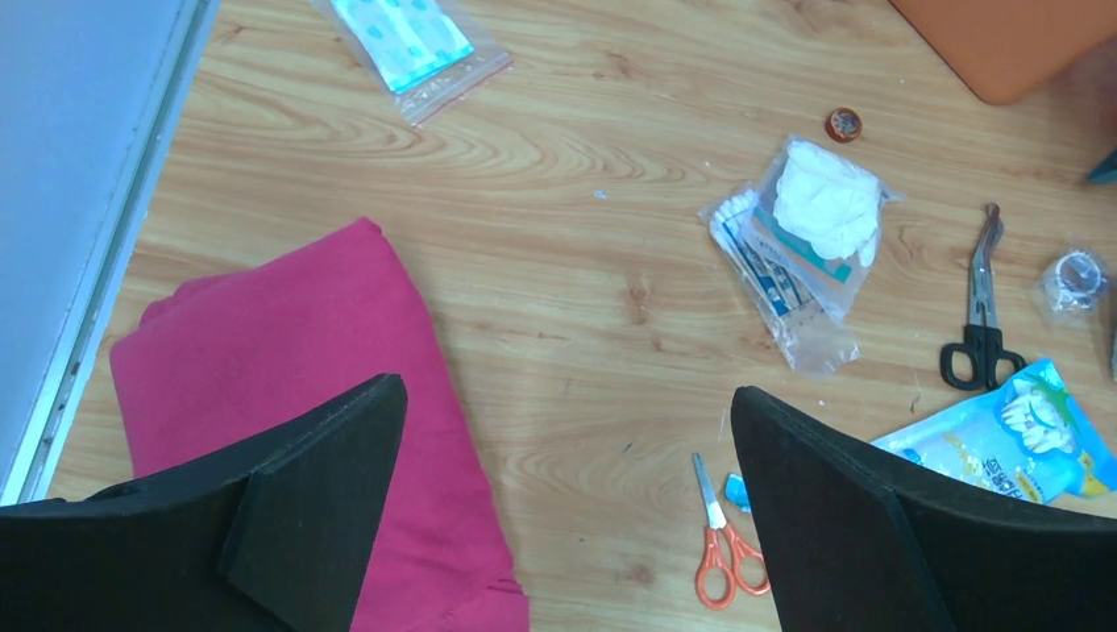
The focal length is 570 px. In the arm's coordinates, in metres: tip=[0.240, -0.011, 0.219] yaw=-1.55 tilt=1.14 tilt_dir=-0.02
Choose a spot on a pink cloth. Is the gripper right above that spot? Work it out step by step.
Pink cloth: pixel (269, 336)
Spot straight below the gripper: (536, 441)
Gap right in the image ≈ -0.144 m
Gap up in the image ≈ 0.046 m
Image right, in the arm's axes = (cos(yaw), sin(yaw)) = (cos(-1.55), sin(-1.55)) = (0.021, -1.000)
Image up, in the arm's axes = (-sin(yaw), cos(yaw)) = (1.000, 0.021)
Move = gap right * image right + gap up * image up = -0.144 * (0.021, -1.000) + 0.046 * (1.000, 0.021) = (0.043, 0.145) m
New position = tip + move = (0.240, -0.011) + (0.043, 0.145) = (0.283, 0.134) m
Distance to move = sqrt(0.043^2 + 0.145^2) = 0.151 m
Lined up (within 0.02 m)? 0.151 >= 0.02, so no
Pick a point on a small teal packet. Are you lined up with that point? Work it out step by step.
Small teal packet: pixel (1013, 441)
Spot straight below the gripper: (536, 441)
Gap right in the image ≈ 0.310 m
Gap up in the image ≈ 0.007 m
Image right, in the arm's axes = (cos(yaw), sin(yaw)) = (cos(-1.55), sin(-1.55)) = (0.021, -1.000)
Image up, in the arm's axes = (-sin(yaw), cos(yaw)) = (1.000, 0.021)
Move = gap right * image right + gap up * image up = 0.310 * (0.021, -1.000) + 0.007 * (1.000, 0.021) = (0.014, -0.310) m
New position = tip + move = (0.240, -0.011) + (0.014, -0.310) = (0.254, -0.321) m
Distance to move = sqrt(0.014^2 + (-0.310)^2) = 0.310 m
Lined up (within 0.02 m)? 0.310 >= 0.02, so no
